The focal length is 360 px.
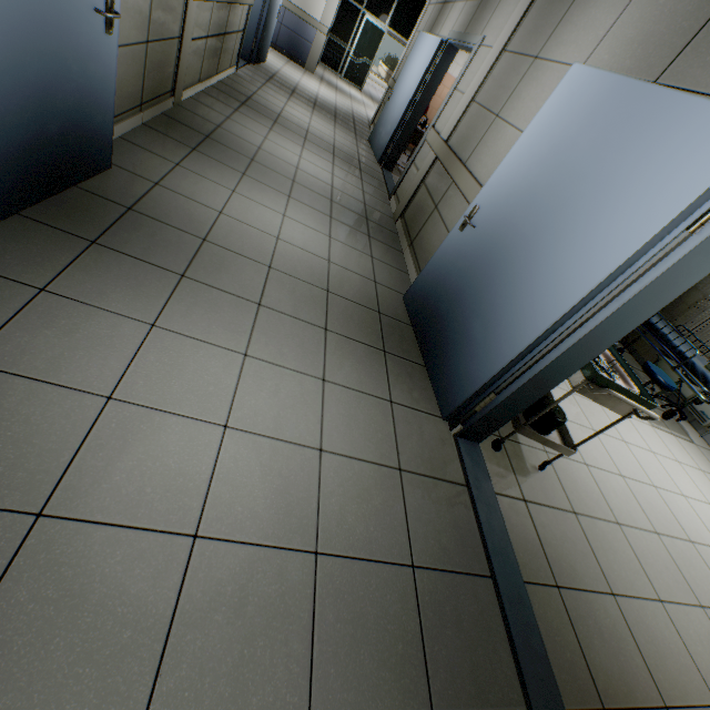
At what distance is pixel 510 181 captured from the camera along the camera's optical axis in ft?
8.26

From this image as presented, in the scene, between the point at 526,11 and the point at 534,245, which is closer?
the point at 534,245

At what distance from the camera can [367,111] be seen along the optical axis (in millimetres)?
11023

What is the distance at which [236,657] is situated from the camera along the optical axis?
46.5 inches

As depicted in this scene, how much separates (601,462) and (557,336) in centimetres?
206

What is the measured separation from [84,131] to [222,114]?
2978 mm

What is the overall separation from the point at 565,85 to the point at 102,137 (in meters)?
3.05

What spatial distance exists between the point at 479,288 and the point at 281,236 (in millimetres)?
1798

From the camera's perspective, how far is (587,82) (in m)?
2.14

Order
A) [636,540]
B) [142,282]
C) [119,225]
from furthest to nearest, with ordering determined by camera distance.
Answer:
[636,540], [119,225], [142,282]

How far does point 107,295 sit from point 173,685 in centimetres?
173

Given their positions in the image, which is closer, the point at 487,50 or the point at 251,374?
the point at 251,374

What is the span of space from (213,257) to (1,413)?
155cm

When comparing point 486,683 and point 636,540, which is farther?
point 636,540

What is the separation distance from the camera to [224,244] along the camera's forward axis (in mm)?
2707

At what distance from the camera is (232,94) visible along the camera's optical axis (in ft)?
17.6

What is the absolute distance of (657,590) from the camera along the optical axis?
243cm

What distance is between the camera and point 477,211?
9.09ft

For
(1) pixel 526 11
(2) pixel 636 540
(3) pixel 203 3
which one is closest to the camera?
(2) pixel 636 540

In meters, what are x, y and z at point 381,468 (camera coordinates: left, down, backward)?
(-0.15, 0.64, -2.00)

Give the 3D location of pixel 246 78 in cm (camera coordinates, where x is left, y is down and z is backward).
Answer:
(198, -506, -650)

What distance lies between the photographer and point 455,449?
2404mm

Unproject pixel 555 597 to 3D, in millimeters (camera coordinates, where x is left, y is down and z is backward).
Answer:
(-1116, 1351, -1979)
